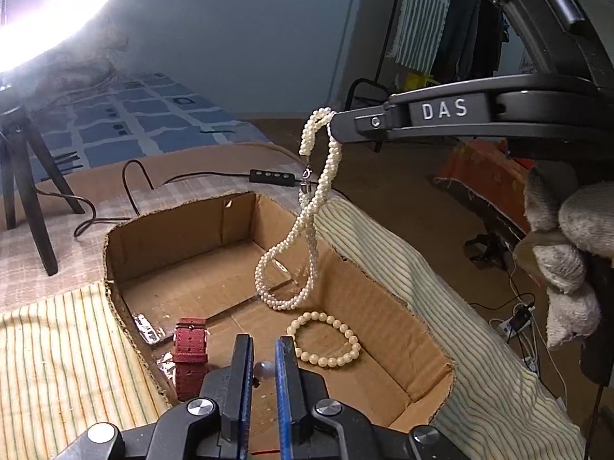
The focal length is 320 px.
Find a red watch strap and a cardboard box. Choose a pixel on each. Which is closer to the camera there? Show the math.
Red watch strap: at (189, 333), depth ≈ 19.2 cm
Cardboard box: at (189, 258), depth ≈ 31.8 cm
Depths: 19.2 < 31.8
Answer: red watch strap
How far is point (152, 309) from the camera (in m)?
0.27
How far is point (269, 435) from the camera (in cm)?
19.9
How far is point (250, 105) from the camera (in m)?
1.72
